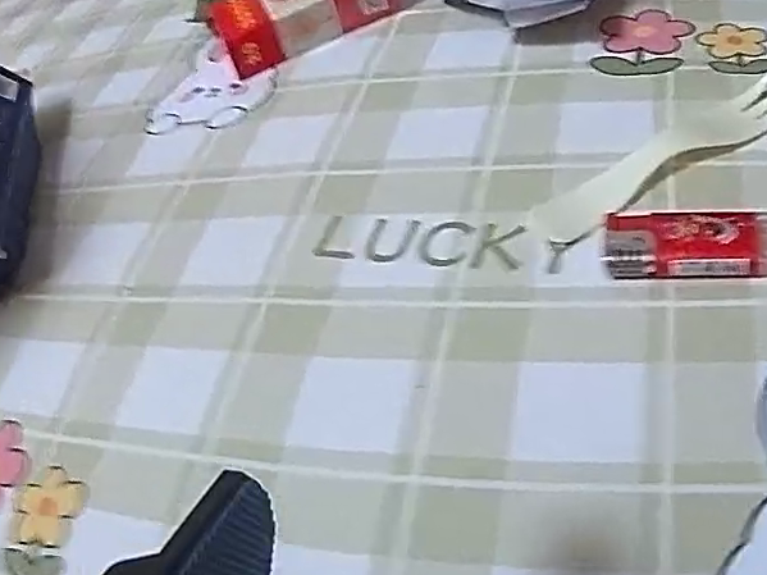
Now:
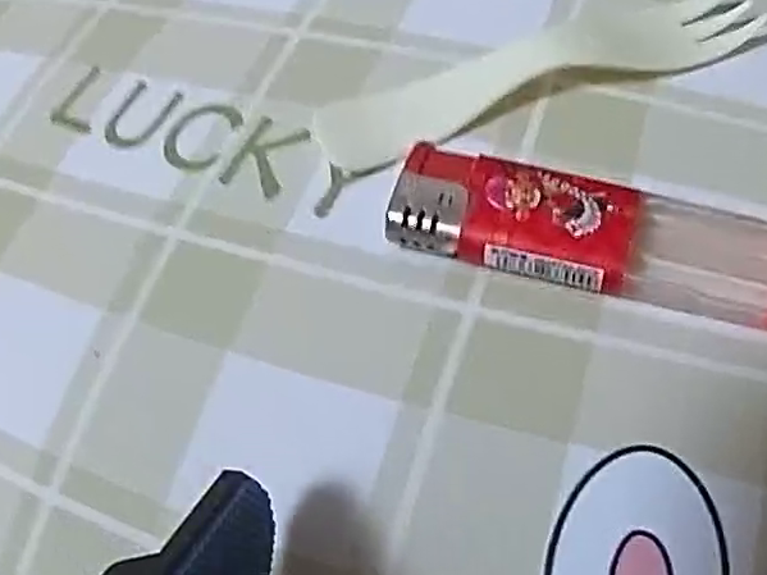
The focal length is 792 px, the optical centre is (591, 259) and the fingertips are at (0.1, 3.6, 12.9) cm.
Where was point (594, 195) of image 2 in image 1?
[728, 220]
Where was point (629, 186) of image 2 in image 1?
[746, 211]
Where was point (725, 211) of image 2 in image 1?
out of view
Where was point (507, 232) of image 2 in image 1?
[684, 251]
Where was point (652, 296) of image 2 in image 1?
out of view
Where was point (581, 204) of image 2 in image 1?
[722, 226]
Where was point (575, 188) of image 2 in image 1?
[715, 219]
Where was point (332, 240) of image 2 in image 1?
[568, 284]
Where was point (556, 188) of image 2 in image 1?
[704, 221]
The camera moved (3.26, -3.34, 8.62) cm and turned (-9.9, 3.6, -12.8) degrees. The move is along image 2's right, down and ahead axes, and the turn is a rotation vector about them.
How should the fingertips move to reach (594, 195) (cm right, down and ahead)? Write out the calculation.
Same point in image 1: (728, 220)
Lens distortion: small
Without the rotation = (728, 220) rotated by (9.9, -3.6, 12.8) degrees = (700, 109)
Disparity in x = 700 − 594 = 106 px
Pixels from centre = 700 − 591 = 109 px
Depth = (focal length × move right − pixels from centre × move ahead) ÷ disparity = (792 × 3.26 − 109 × 8.62) ÷ 106 = (2581.92 − 939.58) ÷ 106 = 1642.34 ÷ 106 = 15.5 cm
Right of the camera = (x − centre x) × depth ÷ focal length = (594 − 591) × 15.5 ÷ 792 = 0.1 cm
Down from the camera = (y − centre y) × depth ÷ focal length = (195 − 259) × 15.5 ÷ 792 = -1.3 cm
From the fingertips = (right, down, depth) − fingertips = (0.1, -1.3, 15.5) − (0.1, 3.6, 12.9) = (0.0, -4.9, 2.6) cm
Between the fingers? no
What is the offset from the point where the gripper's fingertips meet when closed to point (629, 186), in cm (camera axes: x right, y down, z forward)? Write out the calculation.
Same point in image 1: (746, 211)
Lens distortion: small
Without the rotation = (746, 211) rotated by (9.9, -3.6, 12.8) degrees = (720, 104)
Disparity in x = 720 − 629 = 91 px
Pixels from centre = 720 − 591 = 129 px
Depth = (focal length × move right − pixels from centre × move ahead) ÷ disparity = (792 × 3.26 − 129 × 8.62) ÷ 91 = (2581.92 − 1111.98) ÷ 91 = 1469.94 ÷ 91 = 16.2 cm
Right of the camera = (x − centre x) × depth ÷ focal length = (629 − 591) × 16.2 ÷ 792 = 0.8 cm
Down from the camera = (y − centre y) × depth ÷ focal length = (186 − 259) × 16.2 ÷ 792 = -1.5 cm
From the fingertips = (right, down, depth) − fingertips = (0.8, -1.5, 16.2) − (0.1, 3.6, 12.9) = (0.7, -5.1, 3.3) cm
Between the fingers? no
